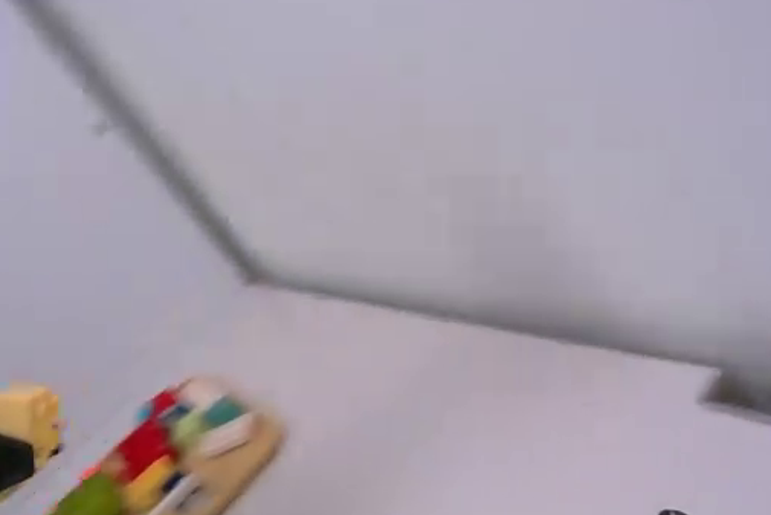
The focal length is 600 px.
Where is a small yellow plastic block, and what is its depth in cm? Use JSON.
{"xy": [142, 492], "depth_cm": 61.7}
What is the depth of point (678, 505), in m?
0.335
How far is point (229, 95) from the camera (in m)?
0.570
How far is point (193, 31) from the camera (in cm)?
54.0
